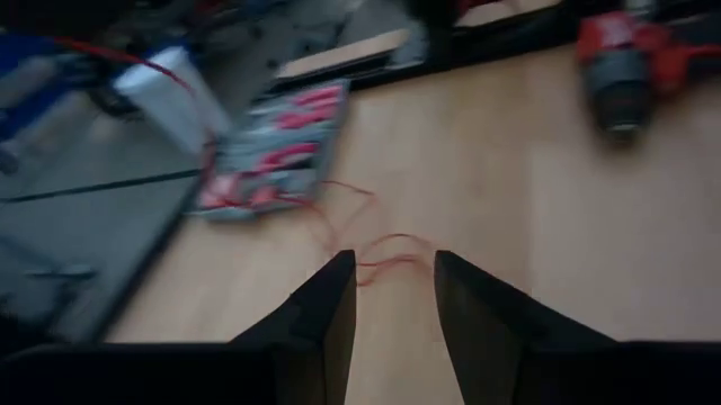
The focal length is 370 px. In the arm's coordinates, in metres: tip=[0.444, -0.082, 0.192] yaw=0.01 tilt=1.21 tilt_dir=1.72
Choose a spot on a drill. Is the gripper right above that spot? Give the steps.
Drill: pixel (642, 56)
Spot straight below the gripper: below the picture
Error right in the picture ≈ 0.213 m
Error up in the picture ≈ 0.259 m
Picture right, in the arm's axes = (cos(yaw), sin(yaw)) = (cos(0.01), sin(0.01)) = (1.000, 0.010)
Picture up, in the arm's axes = (-sin(yaw), cos(yaw)) = (-0.010, 1.000)
Move = error right · picture right + error up · picture up = 0.213 · (1.000, 0.010) + 0.259 · (-0.010, 1.000) = (0.210, 0.261) m
Target = tip + move = (0.444, -0.082) + (0.210, 0.261) = (0.654, 0.179) m
Distance to move = √(0.210² + 0.261²) = 0.335 m
Lined up (within 0.02 m)? 0.335 ≥ 0.02, so no
